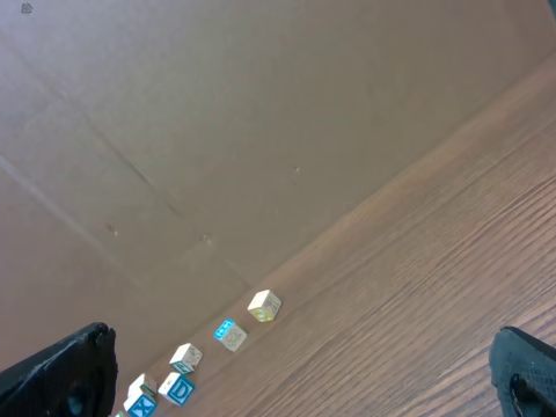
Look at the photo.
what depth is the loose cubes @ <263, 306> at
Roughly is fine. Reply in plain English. The loose cubes @ <263, 306> appears at a camera distance of 0.52 m.
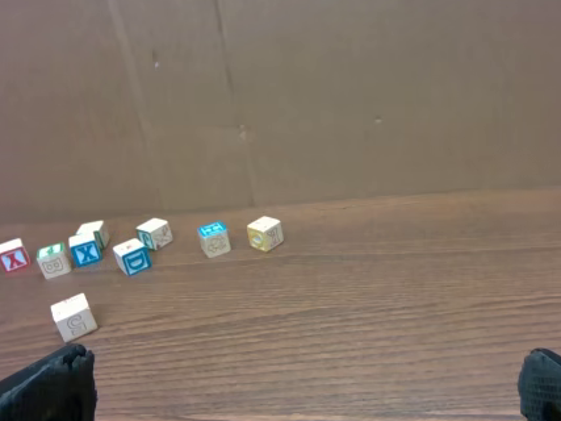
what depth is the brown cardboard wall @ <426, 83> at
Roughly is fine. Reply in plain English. The brown cardboard wall @ <426, 83> appears at a camera distance of 0.54 m.
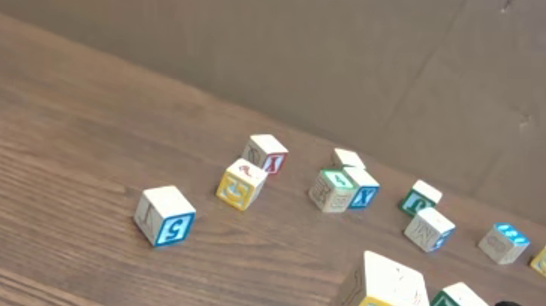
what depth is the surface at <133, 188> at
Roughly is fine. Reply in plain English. The surface at <133, 188> appears at a camera distance of 0.39 m.
